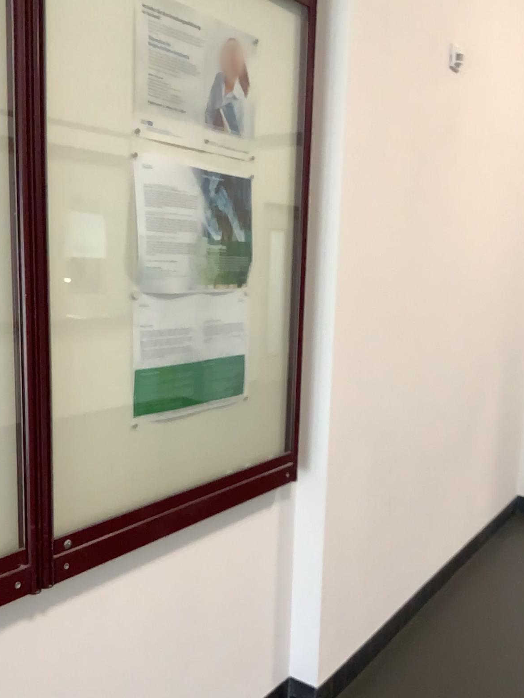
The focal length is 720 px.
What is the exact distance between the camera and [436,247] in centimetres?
278

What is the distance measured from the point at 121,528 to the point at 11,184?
2.50 ft

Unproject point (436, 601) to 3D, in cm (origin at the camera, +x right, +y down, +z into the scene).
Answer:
(74, 108, 302)

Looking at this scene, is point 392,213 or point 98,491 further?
point 392,213

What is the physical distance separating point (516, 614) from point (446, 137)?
1953 mm

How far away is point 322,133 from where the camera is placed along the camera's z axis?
2.06m

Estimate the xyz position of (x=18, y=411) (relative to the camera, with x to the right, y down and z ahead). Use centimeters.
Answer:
(-46, 12, 135)

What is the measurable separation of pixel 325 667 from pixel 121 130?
181cm

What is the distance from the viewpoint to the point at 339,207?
82.8 inches

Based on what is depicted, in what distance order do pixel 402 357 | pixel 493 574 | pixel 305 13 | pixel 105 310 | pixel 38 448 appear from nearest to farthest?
pixel 38 448 < pixel 105 310 < pixel 305 13 < pixel 402 357 < pixel 493 574

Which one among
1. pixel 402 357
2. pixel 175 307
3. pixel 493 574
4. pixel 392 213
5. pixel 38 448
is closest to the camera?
pixel 38 448

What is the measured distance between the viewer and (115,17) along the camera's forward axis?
146 cm

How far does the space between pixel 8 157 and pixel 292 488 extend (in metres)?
1.32

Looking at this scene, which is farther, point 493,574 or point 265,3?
point 493,574

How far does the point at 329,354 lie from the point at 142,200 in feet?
2.67

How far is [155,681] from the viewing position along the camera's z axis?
1.81 m

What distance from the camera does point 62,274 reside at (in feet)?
4.65

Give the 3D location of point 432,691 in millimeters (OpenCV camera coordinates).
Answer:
(584, 1172, 2410)

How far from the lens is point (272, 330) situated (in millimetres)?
2032

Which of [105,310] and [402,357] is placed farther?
[402,357]

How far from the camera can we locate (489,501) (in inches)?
150

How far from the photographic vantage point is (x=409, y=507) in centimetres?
284

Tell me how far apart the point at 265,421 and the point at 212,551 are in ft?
1.28
